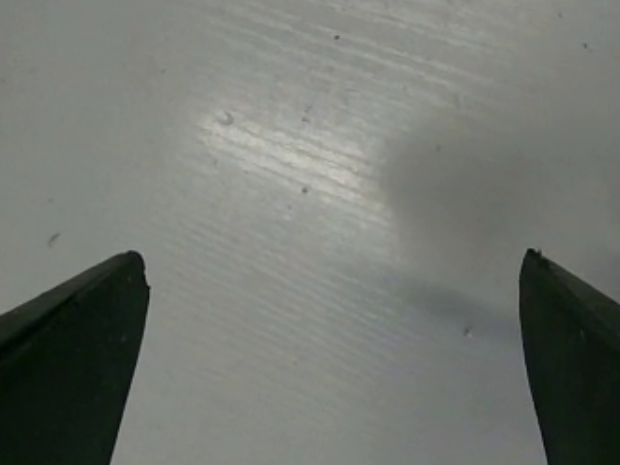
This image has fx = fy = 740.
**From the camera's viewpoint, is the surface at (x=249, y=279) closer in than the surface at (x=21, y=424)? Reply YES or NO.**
NO

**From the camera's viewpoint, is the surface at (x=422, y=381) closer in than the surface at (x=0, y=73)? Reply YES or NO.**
YES

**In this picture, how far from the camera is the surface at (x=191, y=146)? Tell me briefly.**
It's roughly 0.226 m from the lens.

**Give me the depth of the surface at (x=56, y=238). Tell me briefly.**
It's about 0.259 m away.

